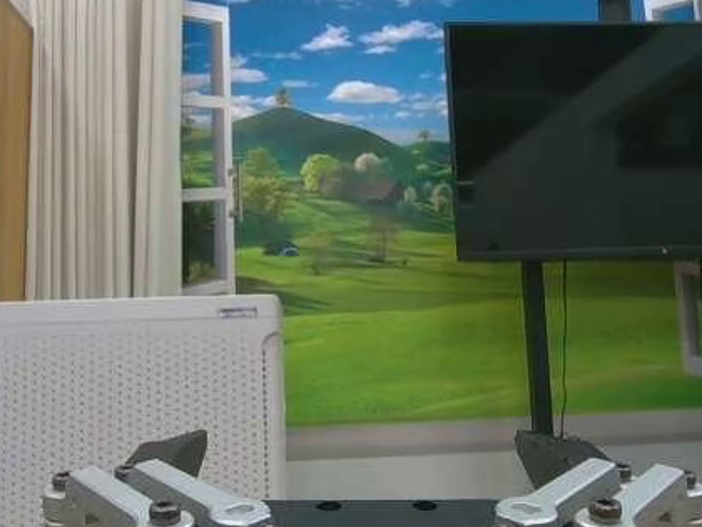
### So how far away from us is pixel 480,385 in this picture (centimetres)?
170.3 cm

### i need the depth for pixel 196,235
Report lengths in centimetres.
172.8 cm

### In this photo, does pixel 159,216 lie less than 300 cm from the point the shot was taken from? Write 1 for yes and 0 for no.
1

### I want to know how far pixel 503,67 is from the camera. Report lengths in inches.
60.9 in

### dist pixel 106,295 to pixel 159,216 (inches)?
8.9 in

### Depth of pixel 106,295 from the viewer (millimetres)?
1528 mm

